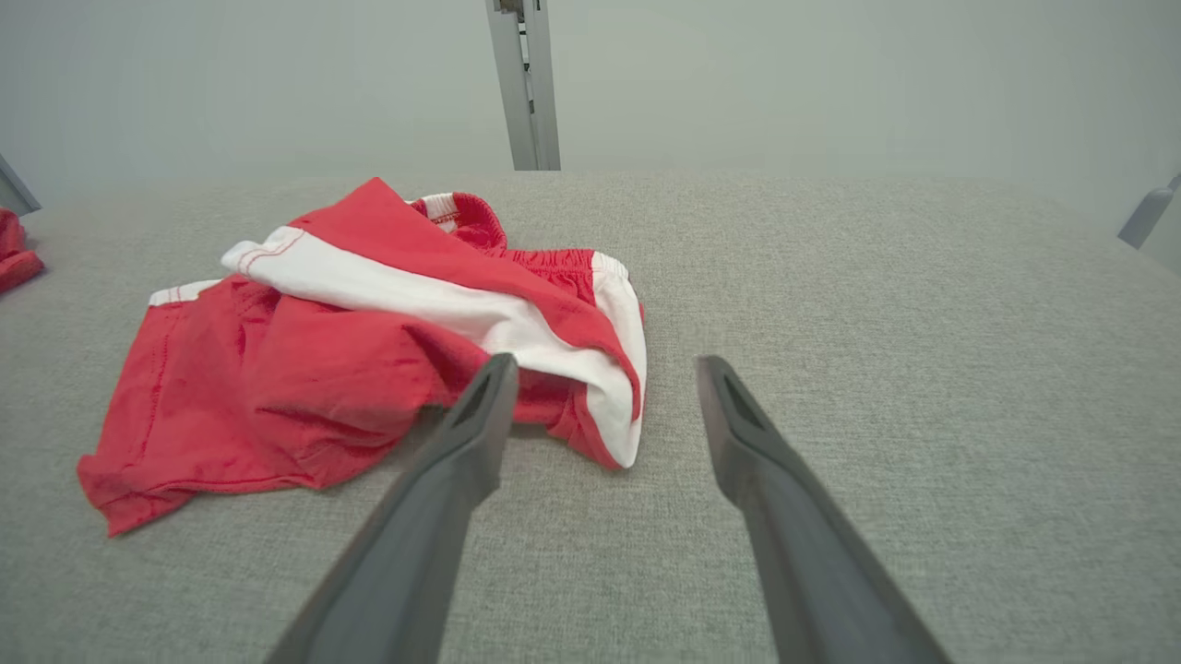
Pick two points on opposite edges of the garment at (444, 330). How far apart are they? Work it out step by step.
Physical size ~ 25.0 cm
Edges: (123, 373), (639, 304)
Size in the image = sqrt((639 - 123)**2 + (373 - 304)**2) = 521 px
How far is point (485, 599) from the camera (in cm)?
14.6
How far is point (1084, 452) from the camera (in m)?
0.17
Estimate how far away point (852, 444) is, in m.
0.18
